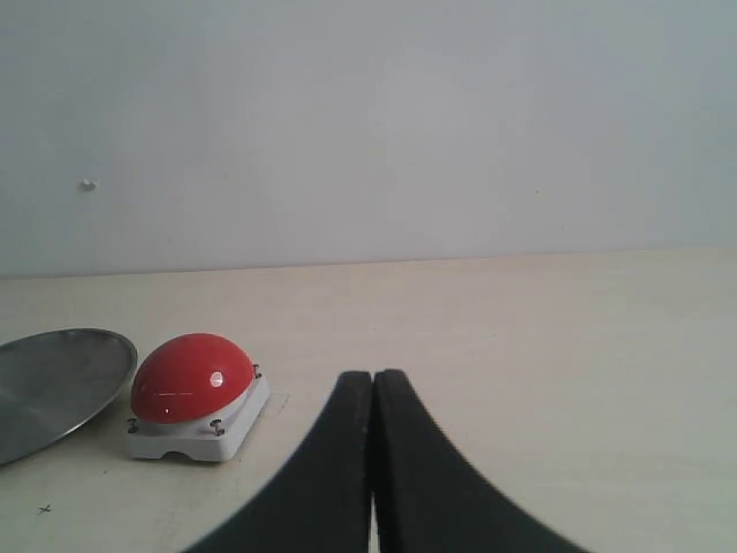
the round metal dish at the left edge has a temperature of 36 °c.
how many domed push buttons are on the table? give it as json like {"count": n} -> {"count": 1}
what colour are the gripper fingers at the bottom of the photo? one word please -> black
How far from the tips of my gripper is the red button near <192, 376>? (Unit: cm) Roughly is fine. Return JSON. -> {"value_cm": 32}
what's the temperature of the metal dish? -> the metal dish is at 36 °c.
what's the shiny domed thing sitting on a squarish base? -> it's a big push button.
